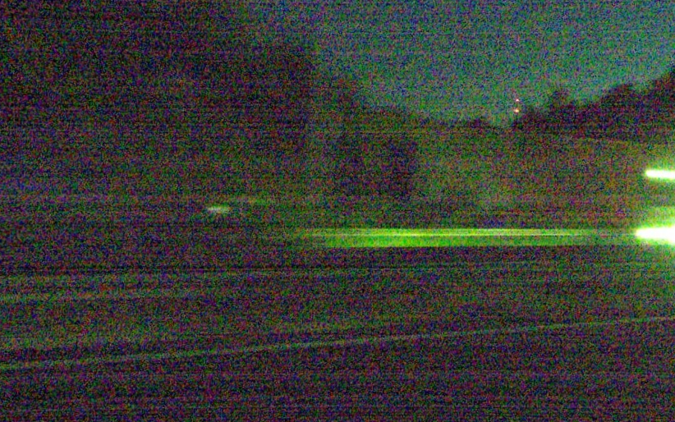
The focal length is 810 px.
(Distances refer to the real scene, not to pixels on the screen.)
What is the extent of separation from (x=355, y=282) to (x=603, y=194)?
132ft

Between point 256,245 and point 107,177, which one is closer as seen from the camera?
point 256,245

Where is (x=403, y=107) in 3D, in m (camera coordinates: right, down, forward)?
(3.84, -5.79, 46.62)

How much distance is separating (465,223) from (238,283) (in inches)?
1037

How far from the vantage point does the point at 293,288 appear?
11.4 metres

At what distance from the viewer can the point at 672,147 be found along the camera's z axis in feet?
169

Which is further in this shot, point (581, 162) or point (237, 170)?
point (581, 162)

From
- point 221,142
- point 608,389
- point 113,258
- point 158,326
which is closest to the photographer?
point 608,389

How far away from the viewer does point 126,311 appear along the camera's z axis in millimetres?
10109

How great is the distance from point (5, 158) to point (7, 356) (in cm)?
2527

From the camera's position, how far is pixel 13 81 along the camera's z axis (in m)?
32.0

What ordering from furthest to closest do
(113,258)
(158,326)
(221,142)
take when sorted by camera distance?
(221,142), (113,258), (158,326)

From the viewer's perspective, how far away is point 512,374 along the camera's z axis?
296 inches

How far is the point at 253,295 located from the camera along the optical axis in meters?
11.4

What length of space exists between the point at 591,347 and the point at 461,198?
1367 inches

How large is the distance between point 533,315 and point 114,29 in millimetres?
27492

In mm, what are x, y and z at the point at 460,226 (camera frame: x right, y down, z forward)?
(5566, 661, 36168)

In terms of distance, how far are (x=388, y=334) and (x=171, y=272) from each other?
2.97 m

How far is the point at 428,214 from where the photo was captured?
135ft

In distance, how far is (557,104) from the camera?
71.7 metres

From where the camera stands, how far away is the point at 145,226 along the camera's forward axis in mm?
10955

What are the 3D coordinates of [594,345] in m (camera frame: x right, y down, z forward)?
(3.04, 1.52, 9.35)

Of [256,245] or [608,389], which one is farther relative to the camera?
[256,245]
